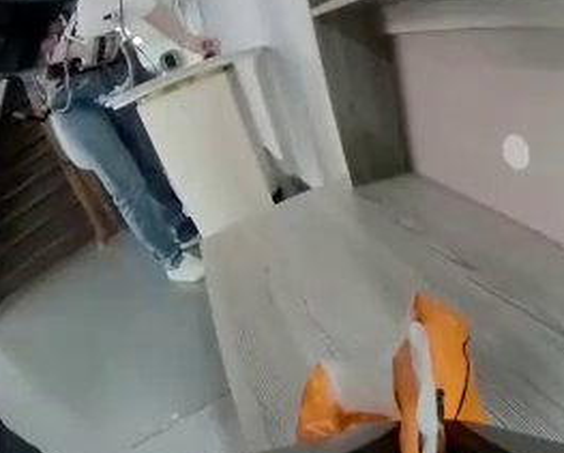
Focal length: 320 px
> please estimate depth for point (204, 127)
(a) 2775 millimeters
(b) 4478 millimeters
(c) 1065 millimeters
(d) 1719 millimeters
c
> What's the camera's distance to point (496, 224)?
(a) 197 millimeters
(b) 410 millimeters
b
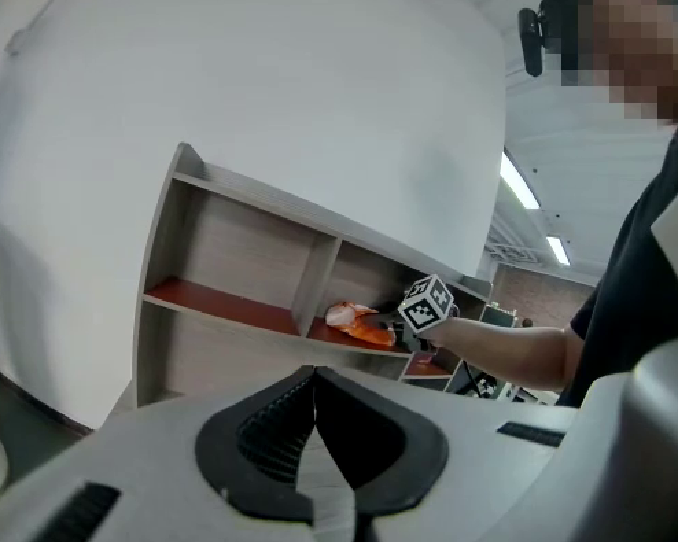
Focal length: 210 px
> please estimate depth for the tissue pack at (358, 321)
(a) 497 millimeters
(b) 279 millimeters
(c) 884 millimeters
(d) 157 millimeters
a
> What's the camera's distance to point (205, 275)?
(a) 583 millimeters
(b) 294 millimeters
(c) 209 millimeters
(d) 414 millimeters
d
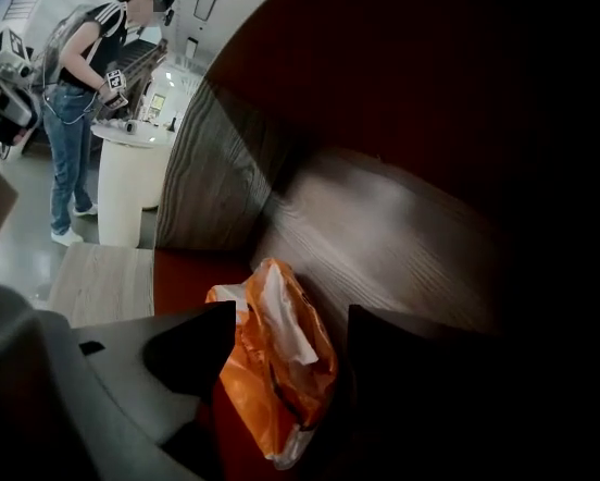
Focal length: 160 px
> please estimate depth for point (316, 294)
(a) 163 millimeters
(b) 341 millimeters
a
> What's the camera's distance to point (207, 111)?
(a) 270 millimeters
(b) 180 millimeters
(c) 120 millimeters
c
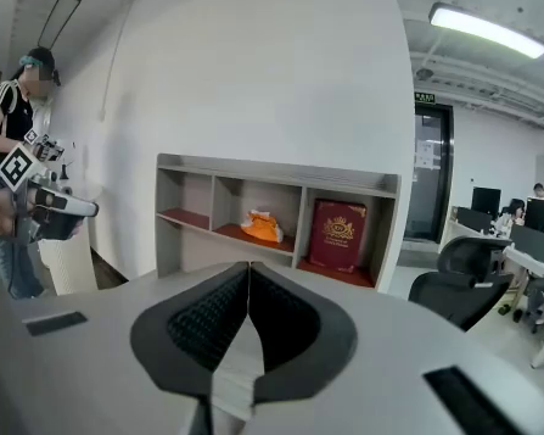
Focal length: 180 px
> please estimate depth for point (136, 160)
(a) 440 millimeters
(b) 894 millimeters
b
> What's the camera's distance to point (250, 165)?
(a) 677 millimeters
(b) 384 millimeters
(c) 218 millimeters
a
